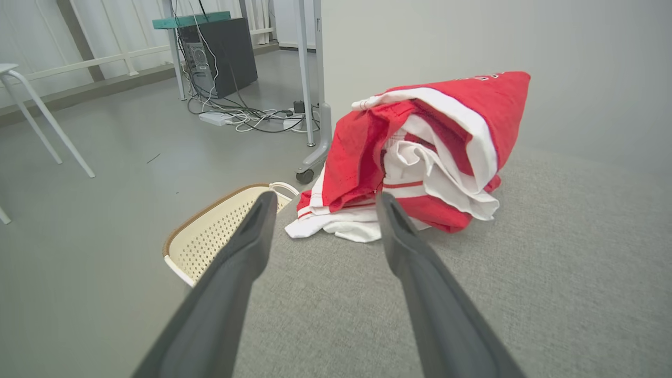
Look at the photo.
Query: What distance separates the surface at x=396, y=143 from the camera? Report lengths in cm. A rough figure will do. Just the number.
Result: 21
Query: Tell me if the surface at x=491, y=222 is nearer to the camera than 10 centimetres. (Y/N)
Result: N
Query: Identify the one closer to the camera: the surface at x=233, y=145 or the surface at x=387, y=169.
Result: surface at x=387, y=169
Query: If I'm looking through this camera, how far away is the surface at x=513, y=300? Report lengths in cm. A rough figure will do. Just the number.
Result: 19
